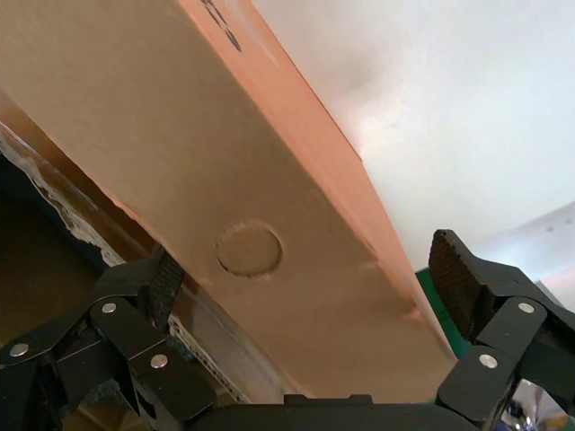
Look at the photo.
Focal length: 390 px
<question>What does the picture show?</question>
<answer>It shows a close view of a brown cardboard box between the black fingers of a gripper, with a pale surface behind it.</answer>
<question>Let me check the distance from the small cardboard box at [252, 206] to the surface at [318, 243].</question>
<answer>2.2 centimeters.</answer>
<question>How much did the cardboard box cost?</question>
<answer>The photo can't tell.</answer>
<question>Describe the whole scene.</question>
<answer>A brown cardboard box with a round mark on its face runs diagonally across the view, between two black gripper fingers. To the left is what looks like the torn edge of more cardboard beside a dark area. A pale, shiny surface fills the upper right, with a bit of green below it.</answer>
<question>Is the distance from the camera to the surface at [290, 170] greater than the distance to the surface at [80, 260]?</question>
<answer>No.</answer>
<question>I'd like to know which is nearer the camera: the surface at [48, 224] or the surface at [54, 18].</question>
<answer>The surface at [54, 18].</answer>
